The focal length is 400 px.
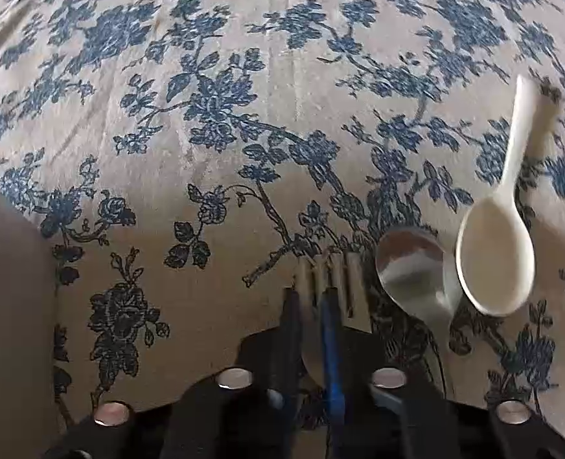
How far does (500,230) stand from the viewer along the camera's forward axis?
13.4 centimetres

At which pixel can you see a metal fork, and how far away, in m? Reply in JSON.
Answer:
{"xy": [330, 277], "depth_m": 0.138}

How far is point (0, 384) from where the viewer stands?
85 millimetres

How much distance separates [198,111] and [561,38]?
0.859ft

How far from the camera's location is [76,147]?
6.49 inches

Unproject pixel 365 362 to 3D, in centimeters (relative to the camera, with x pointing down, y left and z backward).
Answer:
(3.2, -1.9, -9.0)

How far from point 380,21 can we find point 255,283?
173mm

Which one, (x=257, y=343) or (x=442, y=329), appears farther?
(x=442, y=329)

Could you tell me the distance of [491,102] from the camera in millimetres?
179

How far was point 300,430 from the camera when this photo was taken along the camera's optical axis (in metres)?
0.11

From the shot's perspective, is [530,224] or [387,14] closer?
[530,224]

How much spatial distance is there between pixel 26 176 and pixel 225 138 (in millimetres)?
97

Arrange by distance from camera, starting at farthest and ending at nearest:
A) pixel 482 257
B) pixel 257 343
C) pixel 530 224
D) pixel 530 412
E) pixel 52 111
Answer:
pixel 52 111 → pixel 530 224 → pixel 482 257 → pixel 257 343 → pixel 530 412

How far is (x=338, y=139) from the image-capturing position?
0.17m

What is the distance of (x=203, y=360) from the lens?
124mm

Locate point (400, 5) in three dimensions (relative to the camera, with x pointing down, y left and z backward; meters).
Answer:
(-0.144, -0.074, -0.219)

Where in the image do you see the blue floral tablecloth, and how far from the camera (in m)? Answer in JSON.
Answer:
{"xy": [247, 86], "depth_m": 0.181}

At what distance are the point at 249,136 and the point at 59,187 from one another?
0.09 m

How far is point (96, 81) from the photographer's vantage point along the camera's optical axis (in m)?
0.19
